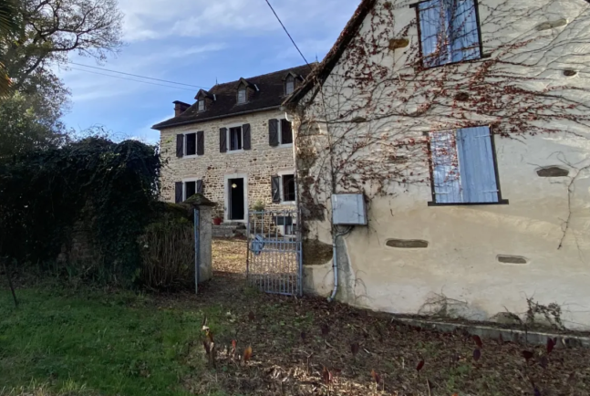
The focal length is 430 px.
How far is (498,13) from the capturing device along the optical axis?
746 centimetres

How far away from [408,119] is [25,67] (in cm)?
1666

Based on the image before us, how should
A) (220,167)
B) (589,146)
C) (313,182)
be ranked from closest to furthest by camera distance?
1. (589,146)
2. (313,182)
3. (220,167)

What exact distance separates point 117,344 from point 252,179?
14588 mm

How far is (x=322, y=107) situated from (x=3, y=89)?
6132mm

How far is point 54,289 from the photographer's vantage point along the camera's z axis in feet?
24.7

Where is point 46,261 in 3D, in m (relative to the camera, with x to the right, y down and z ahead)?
(-5.17, 1.35, 8.41)

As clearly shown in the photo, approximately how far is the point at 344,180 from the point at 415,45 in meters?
2.62

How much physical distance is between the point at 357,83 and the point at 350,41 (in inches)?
33.5

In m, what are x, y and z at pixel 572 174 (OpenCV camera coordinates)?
(3.78, -0.40, 7.11)

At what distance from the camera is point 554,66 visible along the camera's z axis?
721 cm

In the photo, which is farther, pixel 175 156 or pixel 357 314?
pixel 175 156

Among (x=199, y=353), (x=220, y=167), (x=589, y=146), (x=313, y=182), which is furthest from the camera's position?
(x=220, y=167)

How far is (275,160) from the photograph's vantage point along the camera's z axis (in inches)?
759

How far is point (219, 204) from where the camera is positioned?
20051 millimetres

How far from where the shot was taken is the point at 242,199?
65.7 ft

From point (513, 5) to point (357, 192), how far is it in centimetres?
381

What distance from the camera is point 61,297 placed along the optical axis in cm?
715

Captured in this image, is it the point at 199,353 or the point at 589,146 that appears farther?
the point at 589,146

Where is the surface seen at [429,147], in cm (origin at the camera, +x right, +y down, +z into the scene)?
(211, -88, 768)

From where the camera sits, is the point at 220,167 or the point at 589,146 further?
the point at 220,167

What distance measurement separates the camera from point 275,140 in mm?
19287

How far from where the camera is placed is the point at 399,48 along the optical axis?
789 cm
